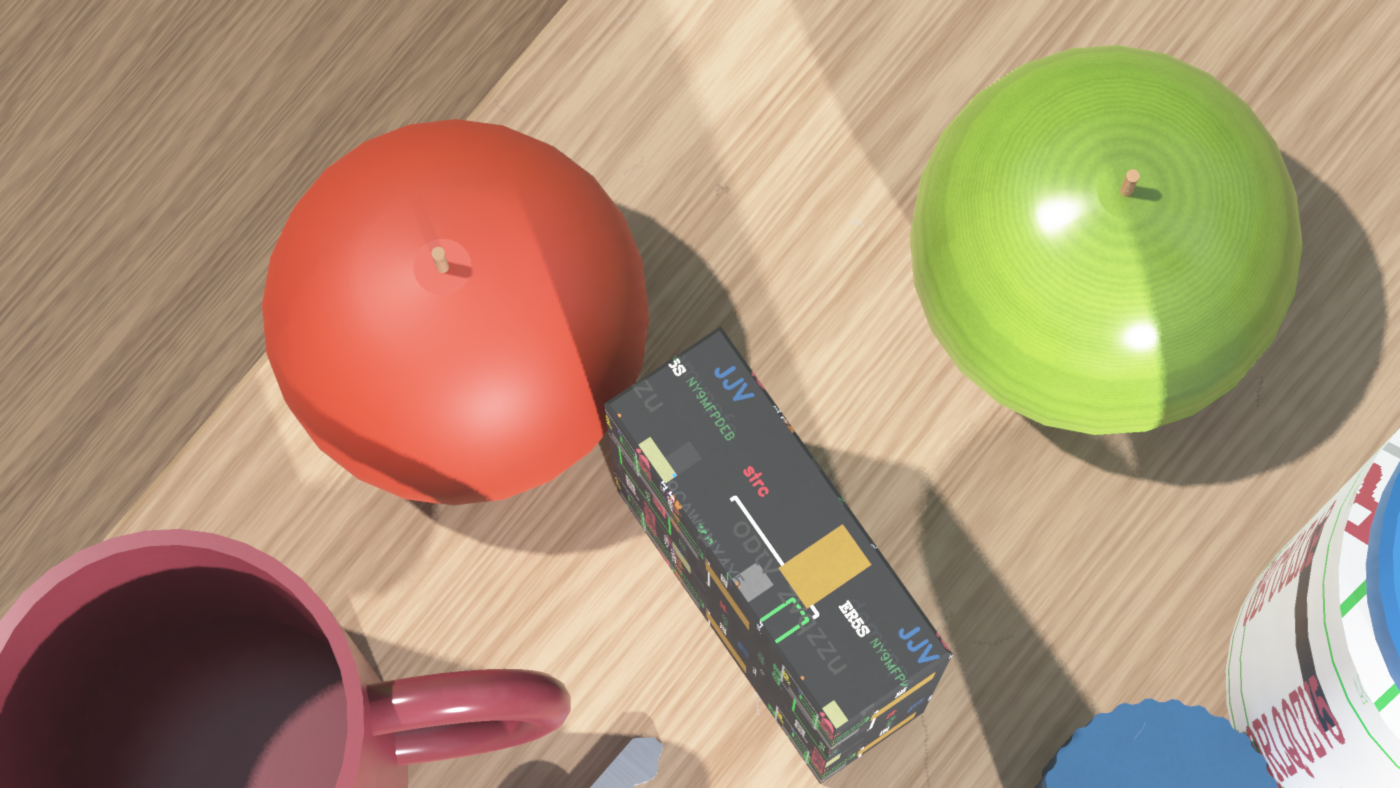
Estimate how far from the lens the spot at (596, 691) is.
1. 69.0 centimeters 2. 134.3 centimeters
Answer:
1
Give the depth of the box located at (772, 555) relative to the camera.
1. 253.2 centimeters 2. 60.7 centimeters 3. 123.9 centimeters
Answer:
2
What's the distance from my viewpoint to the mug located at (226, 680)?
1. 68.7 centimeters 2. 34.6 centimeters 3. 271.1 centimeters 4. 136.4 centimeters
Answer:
1
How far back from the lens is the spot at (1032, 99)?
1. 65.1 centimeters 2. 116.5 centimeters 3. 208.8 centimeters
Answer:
1
